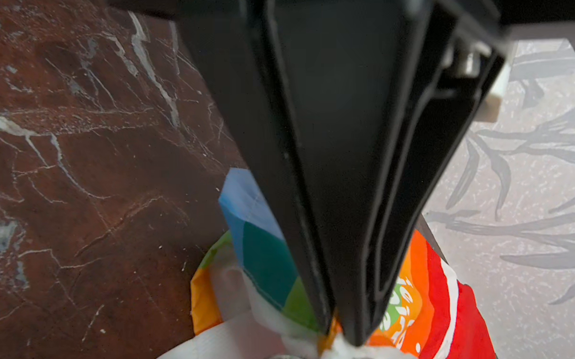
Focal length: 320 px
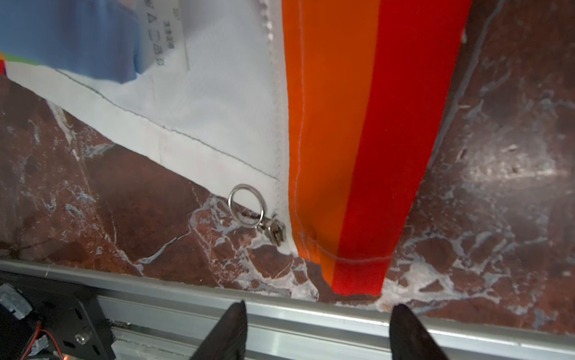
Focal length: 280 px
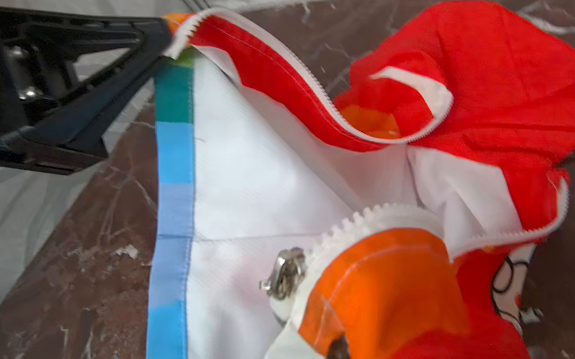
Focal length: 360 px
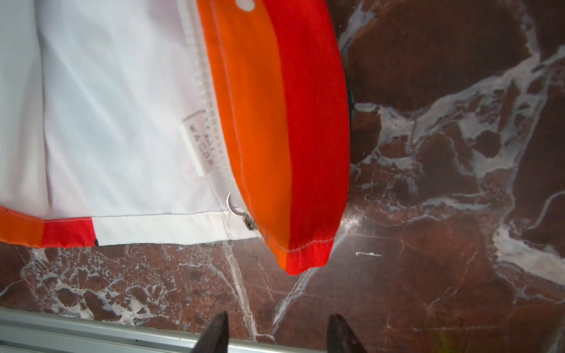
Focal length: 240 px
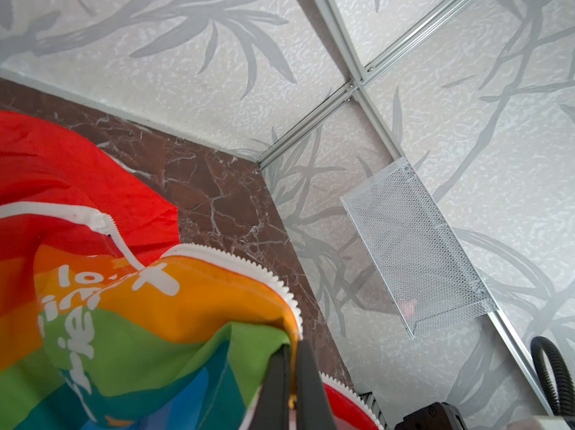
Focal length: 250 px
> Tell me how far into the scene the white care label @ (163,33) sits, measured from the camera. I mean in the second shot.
4.8 inches from the camera.
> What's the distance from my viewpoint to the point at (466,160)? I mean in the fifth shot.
It's about 23.4 inches away.
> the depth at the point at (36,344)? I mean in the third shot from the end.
The depth is 21.4 inches.
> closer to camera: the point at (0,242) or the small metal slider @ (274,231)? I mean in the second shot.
It looks like the small metal slider @ (274,231) is nearer.
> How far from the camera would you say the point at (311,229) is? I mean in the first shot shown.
Roughly 2.6 inches from the viewpoint.
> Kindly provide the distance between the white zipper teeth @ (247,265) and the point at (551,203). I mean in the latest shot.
approx 27.9 inches
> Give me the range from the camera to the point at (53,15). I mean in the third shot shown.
That's 7.9 inches.
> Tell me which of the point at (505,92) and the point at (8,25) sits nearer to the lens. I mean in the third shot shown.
It looks like the point at (8,25) is nearer.
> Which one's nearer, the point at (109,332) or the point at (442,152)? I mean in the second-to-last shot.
I'd say the point at (442,152).
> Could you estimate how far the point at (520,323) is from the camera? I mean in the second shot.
Close to 4.5 inches.
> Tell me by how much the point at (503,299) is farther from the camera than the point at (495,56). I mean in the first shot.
I'd say 19.2 inches.
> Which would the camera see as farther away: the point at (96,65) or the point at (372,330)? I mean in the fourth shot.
The point at (372,330) is more distant.
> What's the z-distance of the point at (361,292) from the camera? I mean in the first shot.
Approximately 2.7 inches.
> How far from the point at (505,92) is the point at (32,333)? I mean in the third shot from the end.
About 26.0 inches, straight-line.
